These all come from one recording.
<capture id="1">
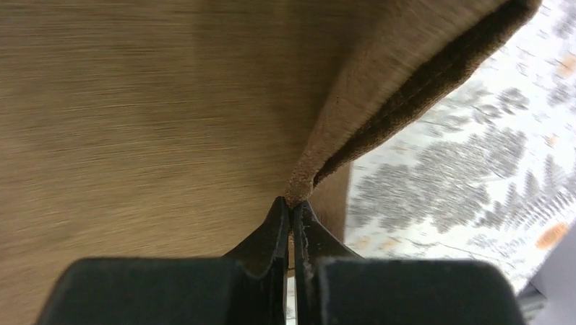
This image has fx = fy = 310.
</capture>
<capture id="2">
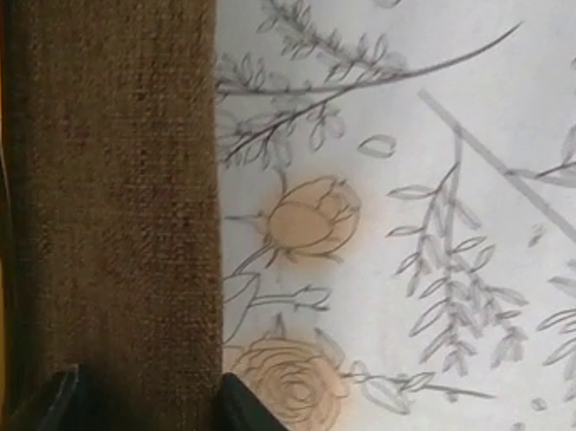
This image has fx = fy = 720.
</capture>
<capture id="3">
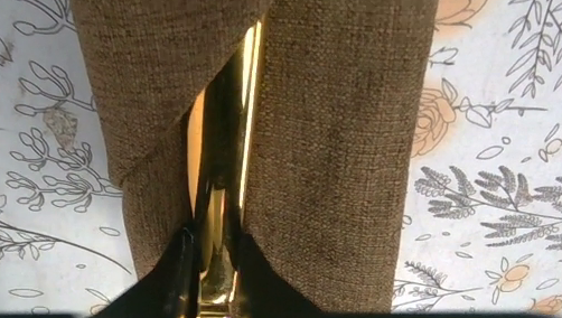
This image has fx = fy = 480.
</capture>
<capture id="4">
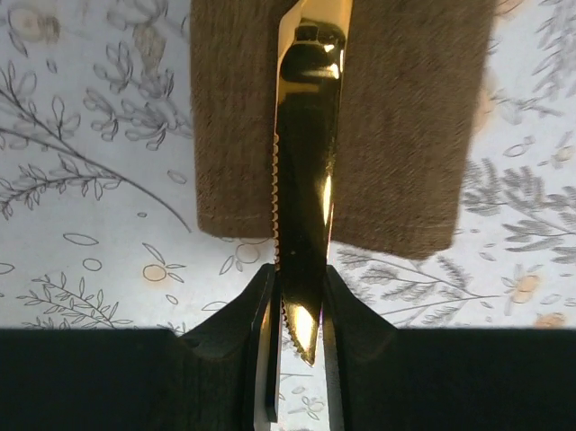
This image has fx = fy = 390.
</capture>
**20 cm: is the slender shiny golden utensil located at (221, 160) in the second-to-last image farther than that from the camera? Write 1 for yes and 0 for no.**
0

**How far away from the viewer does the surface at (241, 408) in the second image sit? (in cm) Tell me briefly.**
Approximately 11.6 cm.

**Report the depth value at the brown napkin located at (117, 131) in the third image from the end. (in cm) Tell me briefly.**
12.8 cm from the camera.

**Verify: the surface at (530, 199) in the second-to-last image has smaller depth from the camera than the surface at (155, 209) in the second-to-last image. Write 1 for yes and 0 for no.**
0

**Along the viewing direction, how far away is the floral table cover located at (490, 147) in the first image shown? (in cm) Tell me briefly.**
23.7 cm or so.

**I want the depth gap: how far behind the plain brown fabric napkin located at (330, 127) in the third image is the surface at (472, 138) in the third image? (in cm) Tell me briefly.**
About 4.2 cm.

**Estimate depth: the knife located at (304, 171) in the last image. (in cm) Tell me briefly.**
Close to 10.4 cm.

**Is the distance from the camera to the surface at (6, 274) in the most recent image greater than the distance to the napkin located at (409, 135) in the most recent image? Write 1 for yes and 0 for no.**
1

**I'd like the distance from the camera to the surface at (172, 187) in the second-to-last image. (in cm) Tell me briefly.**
Depth: 12.2 cm.

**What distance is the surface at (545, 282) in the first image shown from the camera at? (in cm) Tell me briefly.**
Somewhere near 45.1 cm.

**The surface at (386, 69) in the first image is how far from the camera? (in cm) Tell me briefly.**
About 13.5 cm.

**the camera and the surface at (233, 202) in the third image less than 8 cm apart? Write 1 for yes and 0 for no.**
0

